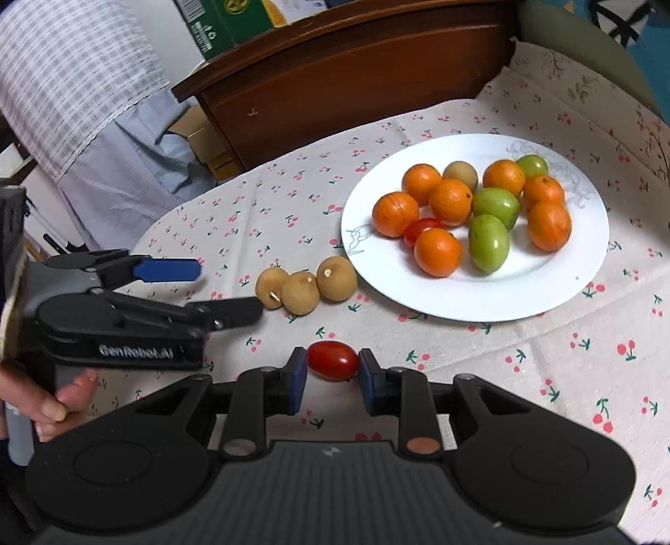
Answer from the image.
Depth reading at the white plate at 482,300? 16.0 cm.
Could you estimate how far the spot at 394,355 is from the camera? 17.1 cm.
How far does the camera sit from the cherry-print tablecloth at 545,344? 13.6 cm.
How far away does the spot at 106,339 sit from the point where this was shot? 10.5 cm.
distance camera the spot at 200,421 7.3 cm.
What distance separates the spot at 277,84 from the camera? 35.6 cm.
